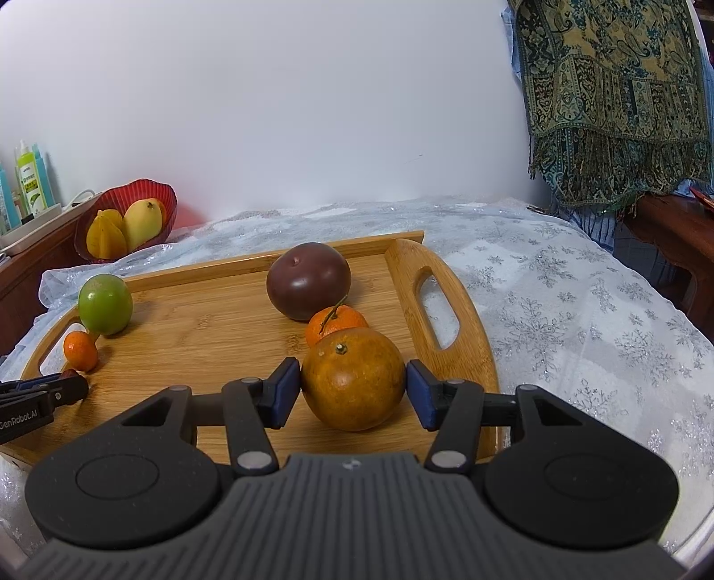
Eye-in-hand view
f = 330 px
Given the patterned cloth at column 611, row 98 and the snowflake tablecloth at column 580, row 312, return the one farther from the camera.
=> The patterned cloth
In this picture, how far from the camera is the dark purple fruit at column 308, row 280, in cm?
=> 23.0 cm
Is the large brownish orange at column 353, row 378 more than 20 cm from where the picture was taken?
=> No
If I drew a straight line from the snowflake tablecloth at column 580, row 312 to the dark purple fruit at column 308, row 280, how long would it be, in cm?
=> 22.2 cm
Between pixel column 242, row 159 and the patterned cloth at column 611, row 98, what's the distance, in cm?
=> 73.8 cm
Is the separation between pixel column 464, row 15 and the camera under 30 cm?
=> No
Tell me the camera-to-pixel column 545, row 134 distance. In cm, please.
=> 48.1 cm
